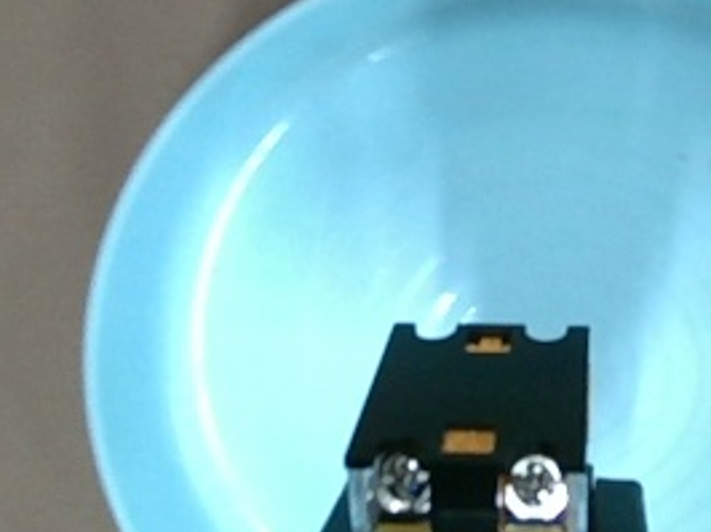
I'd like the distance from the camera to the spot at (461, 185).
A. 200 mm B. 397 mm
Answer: A.
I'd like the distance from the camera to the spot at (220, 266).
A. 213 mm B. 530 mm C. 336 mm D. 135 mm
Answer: A.
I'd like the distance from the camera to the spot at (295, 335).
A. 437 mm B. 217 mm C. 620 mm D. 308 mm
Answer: B.
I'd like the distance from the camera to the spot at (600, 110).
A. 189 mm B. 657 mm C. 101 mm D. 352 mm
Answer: A.
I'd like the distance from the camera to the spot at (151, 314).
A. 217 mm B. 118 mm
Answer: A.
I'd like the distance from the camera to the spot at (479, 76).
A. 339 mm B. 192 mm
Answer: B.
